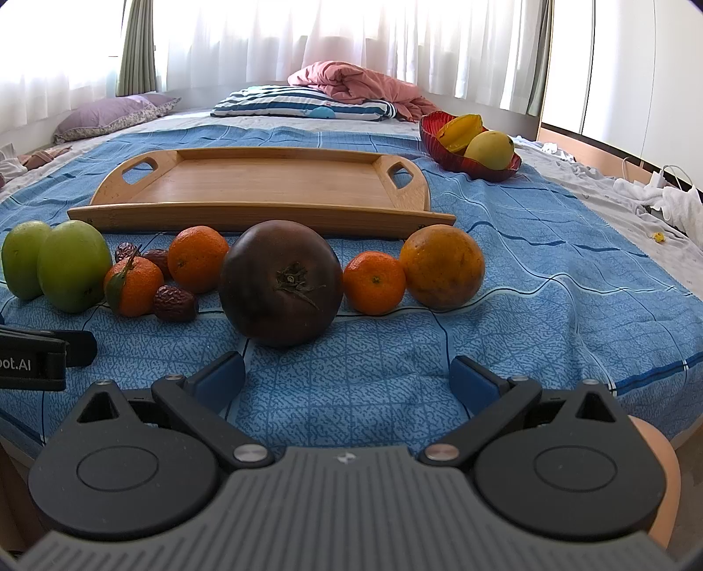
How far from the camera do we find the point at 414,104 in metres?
1.403

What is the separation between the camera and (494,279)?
0.219 m

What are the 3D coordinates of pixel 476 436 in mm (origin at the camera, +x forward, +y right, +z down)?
(60, 27, 33)

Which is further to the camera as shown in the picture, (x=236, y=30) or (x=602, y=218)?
(x=236, y=30)

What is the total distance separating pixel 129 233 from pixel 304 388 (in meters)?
0.233

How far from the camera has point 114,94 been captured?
1.201m

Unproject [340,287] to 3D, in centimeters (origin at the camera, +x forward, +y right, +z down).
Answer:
(17.0, -0.4, 0.4)

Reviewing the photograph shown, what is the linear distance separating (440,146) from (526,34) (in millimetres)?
1646

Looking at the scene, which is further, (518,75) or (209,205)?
(518,75)

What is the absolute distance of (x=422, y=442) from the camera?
0.120 m

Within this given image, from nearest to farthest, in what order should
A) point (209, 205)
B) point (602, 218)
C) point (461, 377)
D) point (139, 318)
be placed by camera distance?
point (461, 377) < point (139, 318) < point (209, 205) < point (602, 218)

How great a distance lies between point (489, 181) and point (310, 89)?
0.943 m

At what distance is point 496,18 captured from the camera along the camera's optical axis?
1.253 metres

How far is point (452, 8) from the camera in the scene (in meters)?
1.252

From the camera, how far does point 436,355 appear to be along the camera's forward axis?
0.158 meters

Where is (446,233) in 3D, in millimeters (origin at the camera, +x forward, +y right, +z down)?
(186, 58, -28)

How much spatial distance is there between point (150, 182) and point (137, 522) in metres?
0.421

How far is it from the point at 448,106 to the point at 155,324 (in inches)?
72.56

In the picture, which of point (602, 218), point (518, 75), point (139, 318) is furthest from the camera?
point (518, 75)

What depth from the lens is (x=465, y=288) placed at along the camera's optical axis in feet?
0.599

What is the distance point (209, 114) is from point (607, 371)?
1512 millimetres

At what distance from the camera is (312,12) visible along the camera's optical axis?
1.276 meters

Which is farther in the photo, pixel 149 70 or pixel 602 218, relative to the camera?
pixel 149 70
